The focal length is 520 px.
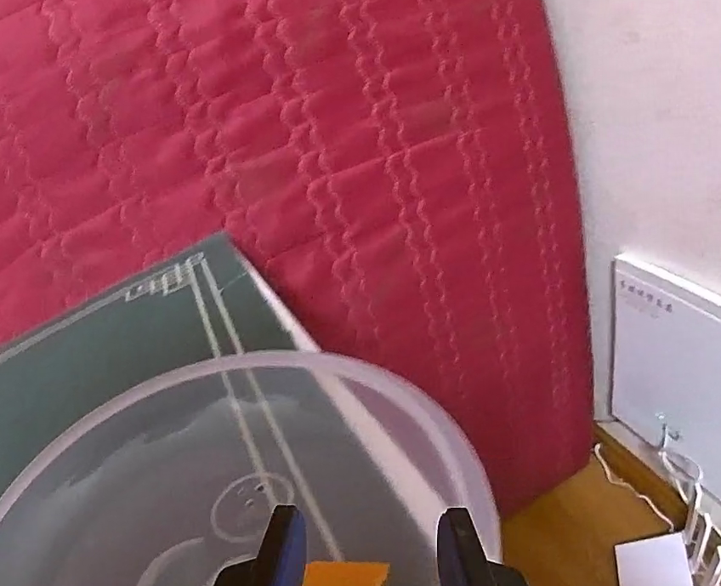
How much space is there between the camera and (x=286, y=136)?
1.842ft

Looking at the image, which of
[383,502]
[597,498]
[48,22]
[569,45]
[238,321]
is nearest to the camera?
[383,502]

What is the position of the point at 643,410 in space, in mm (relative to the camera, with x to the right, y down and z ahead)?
(483, 183, 784)

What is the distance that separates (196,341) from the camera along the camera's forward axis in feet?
1.163

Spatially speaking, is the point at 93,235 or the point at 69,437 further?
the point at 93,235

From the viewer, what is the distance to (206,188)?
546 mm

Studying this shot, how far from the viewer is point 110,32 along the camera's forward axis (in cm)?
45.2

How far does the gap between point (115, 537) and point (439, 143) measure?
1.833 feet

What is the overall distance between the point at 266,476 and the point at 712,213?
61.5cm

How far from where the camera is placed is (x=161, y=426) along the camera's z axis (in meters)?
0.244

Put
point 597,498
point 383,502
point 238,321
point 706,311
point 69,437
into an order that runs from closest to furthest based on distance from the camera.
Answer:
point 383,502
point 69,437
point 238,321
point 706,311
point 597,498

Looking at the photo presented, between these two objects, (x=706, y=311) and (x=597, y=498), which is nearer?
(x=706, y=311)

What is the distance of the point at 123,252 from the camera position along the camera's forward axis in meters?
0.531

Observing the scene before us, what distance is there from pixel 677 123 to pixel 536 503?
2.487 ft

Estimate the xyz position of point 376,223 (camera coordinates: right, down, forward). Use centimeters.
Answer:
(1.9, -8.4, 62.7)

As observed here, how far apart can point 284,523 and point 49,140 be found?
52.1 cm

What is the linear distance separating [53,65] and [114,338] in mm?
301

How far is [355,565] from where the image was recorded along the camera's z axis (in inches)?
5.59

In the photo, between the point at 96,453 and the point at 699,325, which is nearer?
the point at 96,453

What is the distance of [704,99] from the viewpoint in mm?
491

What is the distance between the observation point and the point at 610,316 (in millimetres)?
806

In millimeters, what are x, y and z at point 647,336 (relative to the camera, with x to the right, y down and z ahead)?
(444, 52, 725)

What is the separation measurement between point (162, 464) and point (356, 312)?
0.428 metres
